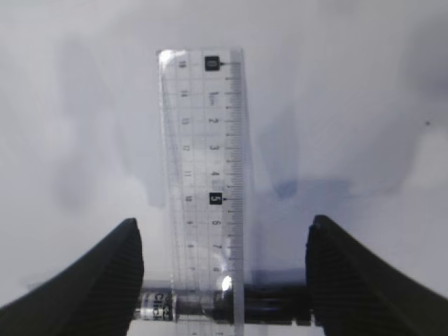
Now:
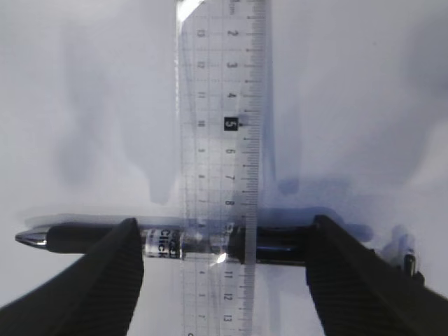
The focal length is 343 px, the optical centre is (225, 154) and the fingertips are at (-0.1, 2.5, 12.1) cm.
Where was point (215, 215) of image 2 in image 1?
[204, 281]
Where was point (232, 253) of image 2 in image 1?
[222, 315]
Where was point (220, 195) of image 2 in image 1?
[209, 262]
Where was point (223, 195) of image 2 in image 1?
[211, 263]
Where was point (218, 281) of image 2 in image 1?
out of view
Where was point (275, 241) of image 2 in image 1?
[262, 301]
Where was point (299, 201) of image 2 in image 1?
[283, 263]
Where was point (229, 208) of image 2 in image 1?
[217, 274]
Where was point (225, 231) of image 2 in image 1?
[215, 295]
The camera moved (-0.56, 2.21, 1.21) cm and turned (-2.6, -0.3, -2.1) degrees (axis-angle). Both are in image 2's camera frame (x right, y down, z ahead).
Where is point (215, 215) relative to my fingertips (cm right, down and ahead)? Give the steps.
Same point in image 1: (204, 281)
Lens distortion: small
With the camera's turn undone = (204, 281) rotated by (2.6, 0.3, 2.1) degrees = (202, 263)
Parallax in y = 263 - 215 = 48 px
Pixels from centre = 263 - 154 = 109 px
Depth = (focal length * move down - pixels from centre * move ahead) / parallax = (343 * 2.21 - 109 * 1.21) / 48 = (758.03 - 131.89) / 48 = 626.14 / 48 = 13.0 cm
Right of the camera = (x - centre x) * depth / focal length = (215 - 225) * 13.0 / 343 = -0.4 cm
Down from the camera = (y - centre y) * depth / focal length = (215 - 154) * 13.0 / 343 = 2.3 cm
Offset = (right, down, depth) - fingertips = (-0.4, 2.3, 13.0) - (-0.1, 2.5, 12.1) = (-0.3, -0.2, 0.9) cm
Would the fingertips close on that exact spot? maybe
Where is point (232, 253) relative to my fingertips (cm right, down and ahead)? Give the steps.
Same point in image 1: (222, 315)
Lens distortion: small
With the camera's turn undone = (222, 315) rotated by (2.6, 0.3, 2.1) degrees = (218, 296)
Parallax in y = 296 - 253 = 43 px
Pixels from centre = 296 - 154 = 142 px
Depth = (focal length * move down - pixels from centre * move ahead) / parallax = (343 * 2.21 - 142 * 1.21) / 43 = (758.03 - 171.82) / 43 = 586.21 / 43 = 13.6 cm
Right of the camera = (x - centre x) * depth / focal length = (232 - 225) * 13.6 / 343 = 0.3 cm
Down from the camera = (y - centre y) * depth / focal length = (253 - 154) * 13.6 / 343 = 3.9 cm
Offset = (right, down, depth) - fingertips = (0.3, 3.9, 13.6) - (-0.1, 2.5, 12.1) = (0.4, 1.4, 1.5) cm
Would the fingertips close on that exact spot? no
